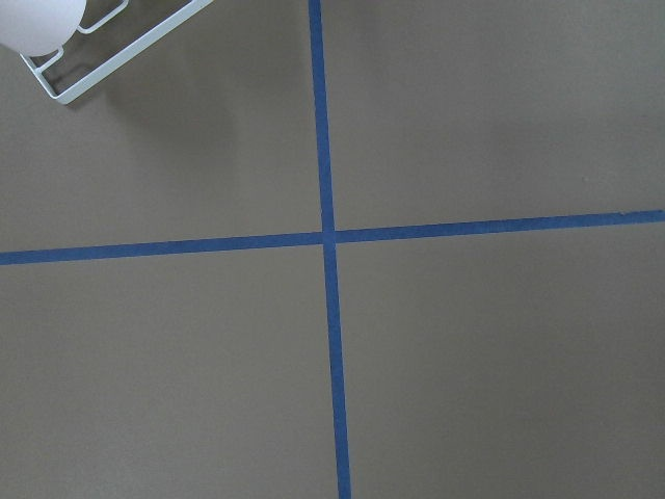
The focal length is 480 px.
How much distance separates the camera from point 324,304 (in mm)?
376

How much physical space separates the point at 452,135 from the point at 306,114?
116mm

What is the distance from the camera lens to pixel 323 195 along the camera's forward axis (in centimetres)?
37.7

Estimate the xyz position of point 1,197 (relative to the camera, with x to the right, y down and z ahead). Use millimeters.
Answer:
(-260, -43, 377)

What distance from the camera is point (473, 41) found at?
0.380m

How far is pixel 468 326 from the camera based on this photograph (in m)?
0.376

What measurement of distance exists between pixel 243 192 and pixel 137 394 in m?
0.177

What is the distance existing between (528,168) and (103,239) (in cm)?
33.6

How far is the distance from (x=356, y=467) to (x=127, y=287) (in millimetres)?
226

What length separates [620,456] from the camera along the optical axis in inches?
14.71

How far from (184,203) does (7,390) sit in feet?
0.657

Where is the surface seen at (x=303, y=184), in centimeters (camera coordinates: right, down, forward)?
(-2.3, -5.3, 37.7)

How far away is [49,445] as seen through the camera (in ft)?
1.226

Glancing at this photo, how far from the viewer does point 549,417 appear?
37.4cm

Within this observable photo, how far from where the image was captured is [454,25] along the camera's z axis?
0.380m

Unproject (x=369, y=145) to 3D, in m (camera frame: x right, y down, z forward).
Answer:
(0.028, -0.084, 0.378)

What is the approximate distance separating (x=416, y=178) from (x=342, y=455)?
0.731 ft

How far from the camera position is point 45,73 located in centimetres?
37.6
